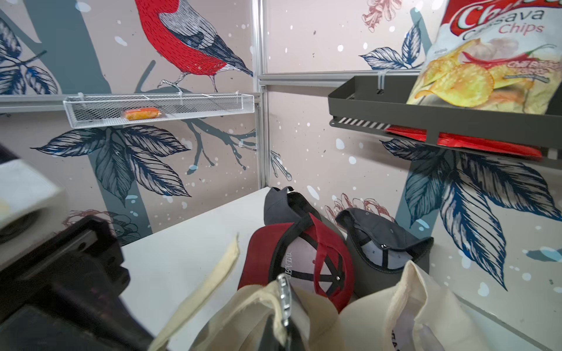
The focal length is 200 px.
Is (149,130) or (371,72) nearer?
(371,72)

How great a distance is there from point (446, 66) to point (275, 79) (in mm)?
488

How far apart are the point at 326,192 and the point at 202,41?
2.002 ft

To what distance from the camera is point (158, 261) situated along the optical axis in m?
0.51

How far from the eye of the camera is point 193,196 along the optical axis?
739mm

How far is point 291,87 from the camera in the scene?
0.69 meters

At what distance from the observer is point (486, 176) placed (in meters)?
0.40

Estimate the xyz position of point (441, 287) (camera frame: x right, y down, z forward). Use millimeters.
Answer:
(278, 186, 344)

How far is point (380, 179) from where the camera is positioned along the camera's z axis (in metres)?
0.56

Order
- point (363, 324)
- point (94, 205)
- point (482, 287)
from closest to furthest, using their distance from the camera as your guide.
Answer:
point (363, 324), point (482, 287), point (94, 205)

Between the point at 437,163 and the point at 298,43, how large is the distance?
0.50m

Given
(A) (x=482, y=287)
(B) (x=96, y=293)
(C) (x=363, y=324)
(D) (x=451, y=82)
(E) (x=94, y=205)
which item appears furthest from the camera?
(E) (x=94, y=205)

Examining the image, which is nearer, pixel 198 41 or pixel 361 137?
pixel 361 137

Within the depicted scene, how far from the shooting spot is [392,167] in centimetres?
52.7

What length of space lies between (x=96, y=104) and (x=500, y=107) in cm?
73.0

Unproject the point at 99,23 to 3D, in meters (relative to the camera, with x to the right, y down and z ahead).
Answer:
(-0.428, -0.327, 0.461)

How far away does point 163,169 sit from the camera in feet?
2.11

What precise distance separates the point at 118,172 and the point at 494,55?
2.730ft

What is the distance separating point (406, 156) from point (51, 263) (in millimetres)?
596

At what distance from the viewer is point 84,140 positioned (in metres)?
0.50

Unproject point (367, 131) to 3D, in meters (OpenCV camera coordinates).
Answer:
(0.165, -0.075, 0.381)

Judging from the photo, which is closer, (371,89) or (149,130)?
(371,89)

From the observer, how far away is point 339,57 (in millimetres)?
548
